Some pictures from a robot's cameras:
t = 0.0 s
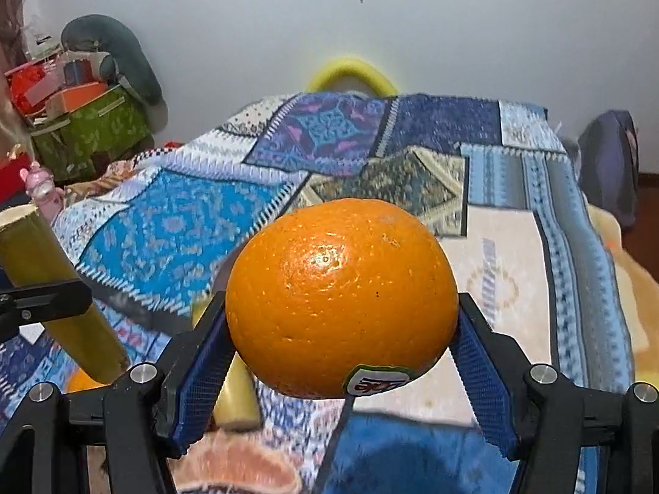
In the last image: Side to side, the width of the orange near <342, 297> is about 6.2 cm.
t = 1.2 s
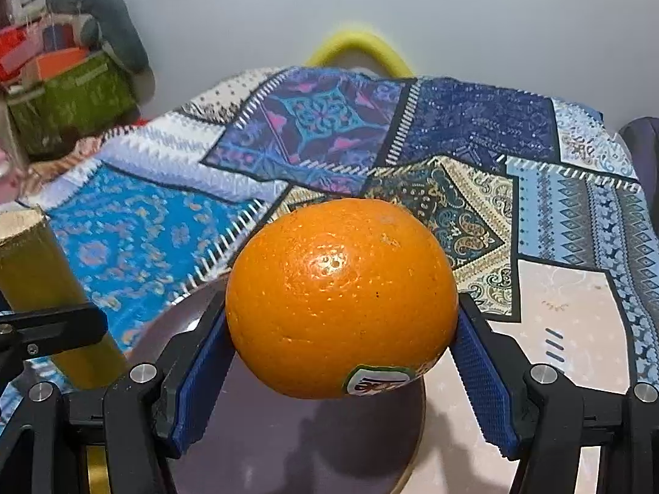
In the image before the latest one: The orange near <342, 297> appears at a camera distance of 8.5 cm.
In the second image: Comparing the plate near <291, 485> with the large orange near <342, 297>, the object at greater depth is the plate.
